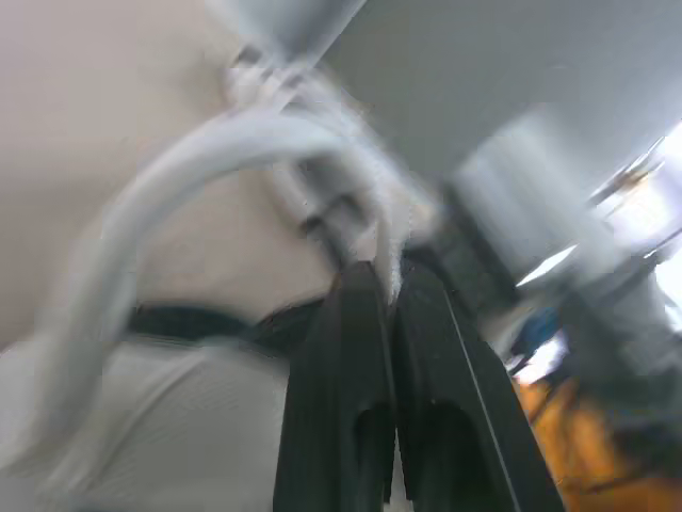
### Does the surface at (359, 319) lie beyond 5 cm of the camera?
Yes.

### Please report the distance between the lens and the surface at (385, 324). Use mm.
68 mm, roughly.

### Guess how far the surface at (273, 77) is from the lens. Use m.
Roughly 0.378 m from the viewpoint.

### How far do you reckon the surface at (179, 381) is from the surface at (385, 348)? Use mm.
47 mm or so.

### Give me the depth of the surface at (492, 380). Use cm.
Looks like 6.1 cm.

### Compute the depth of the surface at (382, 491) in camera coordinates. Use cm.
About 5.9 cm from the camera.

